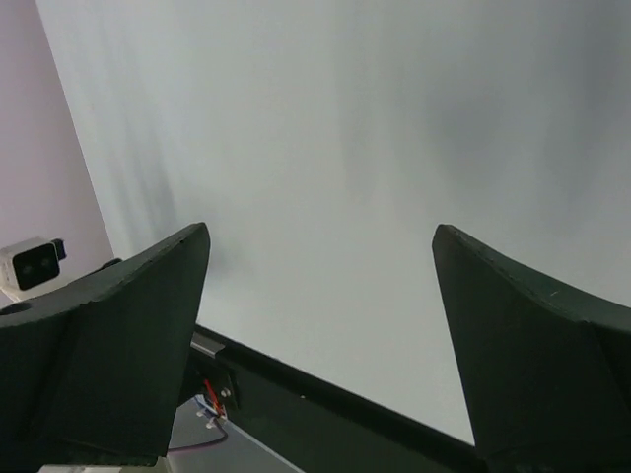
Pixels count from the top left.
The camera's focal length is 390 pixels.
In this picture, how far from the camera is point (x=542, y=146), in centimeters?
Approximately 22.2 centimeters.
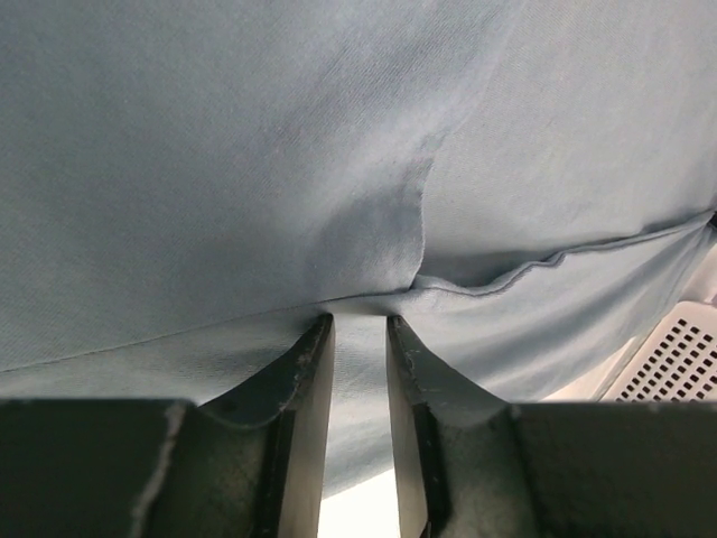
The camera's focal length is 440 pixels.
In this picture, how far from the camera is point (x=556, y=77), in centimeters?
Approximately 14.9 centimeters.
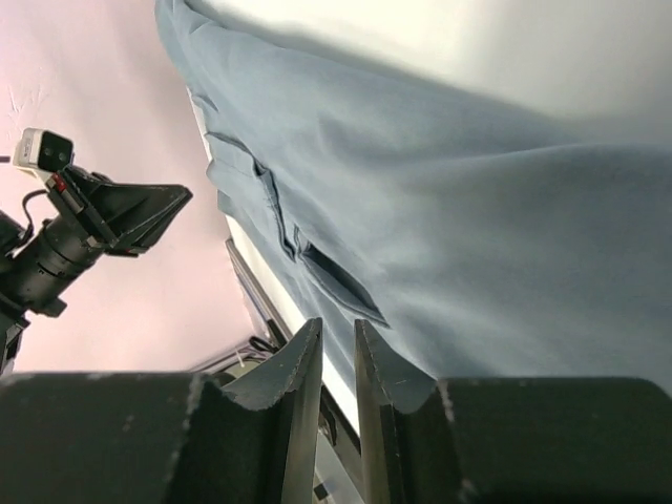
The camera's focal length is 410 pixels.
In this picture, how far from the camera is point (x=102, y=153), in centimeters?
Approximately 57.9 centimeters.
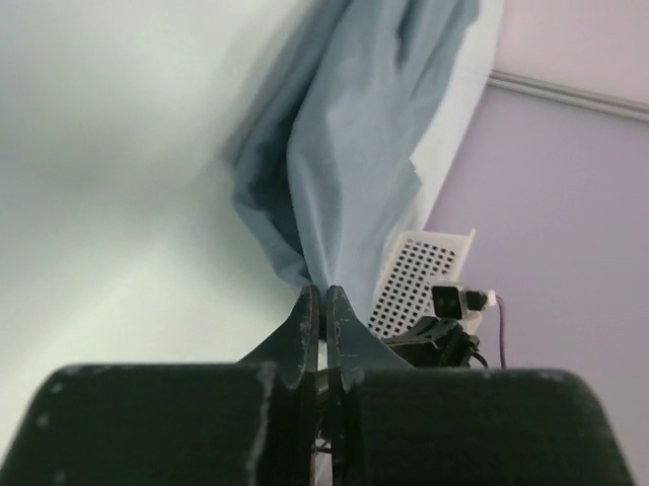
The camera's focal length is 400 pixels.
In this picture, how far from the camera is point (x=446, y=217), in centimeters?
Approximately 91.0 centimeters.
